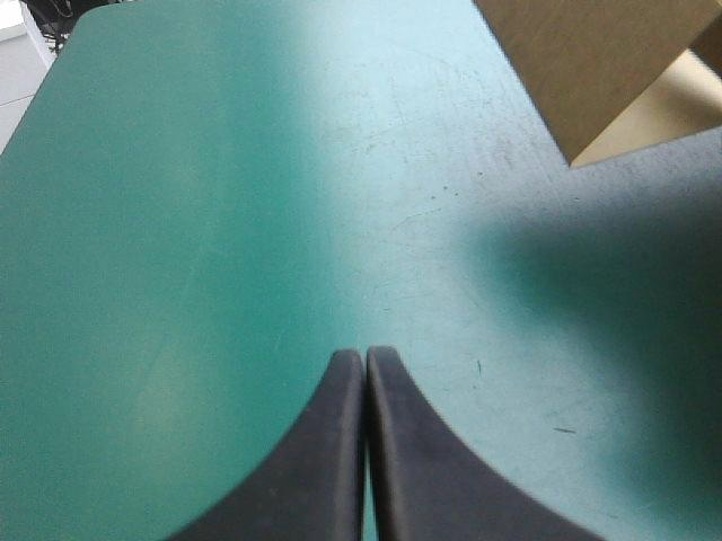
Query: Between pixel (229,499) and the bare teal-green cover @ (226,225), which is further from where the shot was taken?
Result: The farther one is the bare teal-green cover @ (226,225).
Query: Next, the distance between pixel (287,67) and the bare teal-green cover @ (226,225). Use m. A rough figure will do.
Result: Estimated: 0.20 m.
Query: In this picture, how far from the camera is pixel (116,331) (m)? A rough figure will do.
Result: Approximately 0.31 m.
Query: What's the camera depth reading for pixel (249,280) (m)? A rough figure will do.
Result: Pixel (249,280) sits about 0.32 m away.
Query: i need the depth for pixel (287,67)
Use m. A rough figure will do.
Result: About 0.49 m.
Query: Find the depth of pixel (138,344). Use m. A rough figure will do.
Result: Depth: 0.30 m.
